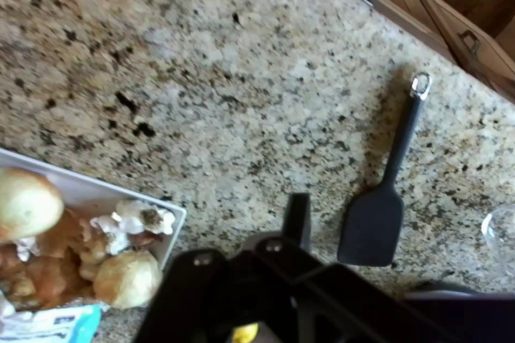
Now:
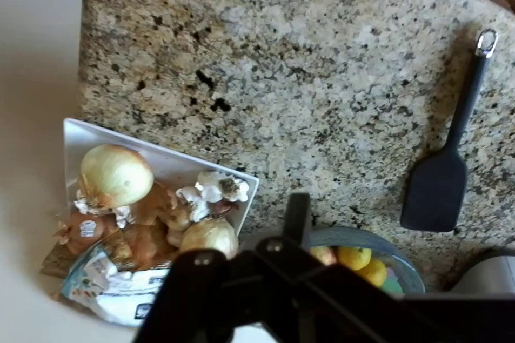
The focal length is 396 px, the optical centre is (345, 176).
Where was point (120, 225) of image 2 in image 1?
[22, 257]
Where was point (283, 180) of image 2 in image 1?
[214, 211]
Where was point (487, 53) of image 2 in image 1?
[421, 95]
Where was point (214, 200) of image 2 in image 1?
[134, 231]
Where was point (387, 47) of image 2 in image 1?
[323, 82]
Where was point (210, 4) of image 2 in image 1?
[132, 23]
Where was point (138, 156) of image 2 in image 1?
[45, 181]
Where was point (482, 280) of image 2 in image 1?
hidden
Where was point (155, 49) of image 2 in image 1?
[67, 66]
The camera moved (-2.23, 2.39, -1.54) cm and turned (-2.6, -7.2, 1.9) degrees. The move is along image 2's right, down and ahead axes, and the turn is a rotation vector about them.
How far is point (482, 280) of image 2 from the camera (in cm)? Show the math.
Match in image 1: hidden, so can't triangulate
Estimated depth ≈ 71.6 cm
